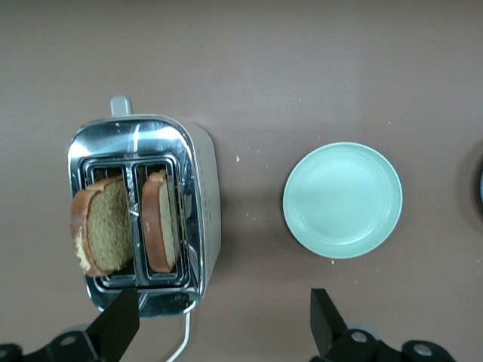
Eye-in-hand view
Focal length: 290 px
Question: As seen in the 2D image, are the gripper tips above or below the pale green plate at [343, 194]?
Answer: below

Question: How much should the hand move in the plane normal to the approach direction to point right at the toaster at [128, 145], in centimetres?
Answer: left by 12.0, up by 9.1

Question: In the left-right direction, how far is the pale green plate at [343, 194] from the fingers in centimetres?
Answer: right by 18.1

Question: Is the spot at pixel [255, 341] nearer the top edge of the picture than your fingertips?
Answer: no

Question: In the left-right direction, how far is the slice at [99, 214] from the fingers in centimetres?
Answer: left by 14.7

